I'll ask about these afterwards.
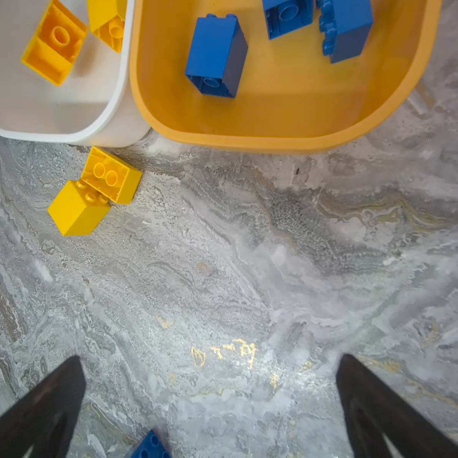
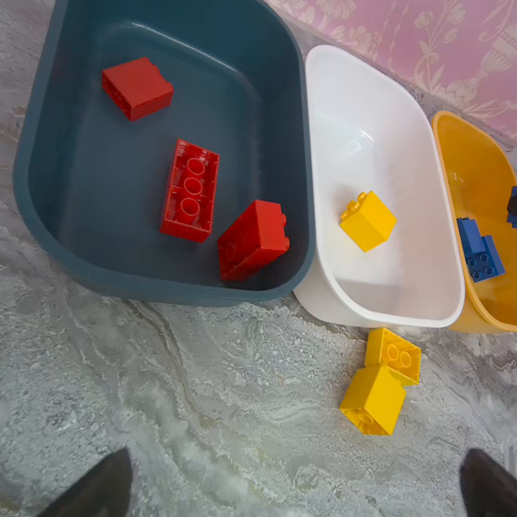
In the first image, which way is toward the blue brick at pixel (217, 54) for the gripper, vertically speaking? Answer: up
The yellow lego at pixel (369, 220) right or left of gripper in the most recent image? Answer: right
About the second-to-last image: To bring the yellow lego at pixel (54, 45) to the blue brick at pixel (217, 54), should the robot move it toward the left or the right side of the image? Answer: right
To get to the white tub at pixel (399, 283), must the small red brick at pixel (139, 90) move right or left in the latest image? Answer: right
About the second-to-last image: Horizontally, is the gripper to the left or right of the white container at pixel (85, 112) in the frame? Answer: right
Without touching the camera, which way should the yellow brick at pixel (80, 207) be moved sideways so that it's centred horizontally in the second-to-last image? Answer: right
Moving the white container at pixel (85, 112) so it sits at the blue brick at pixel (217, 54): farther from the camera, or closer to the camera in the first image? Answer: closer
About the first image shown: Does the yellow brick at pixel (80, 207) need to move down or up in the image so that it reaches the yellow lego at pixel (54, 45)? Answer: up
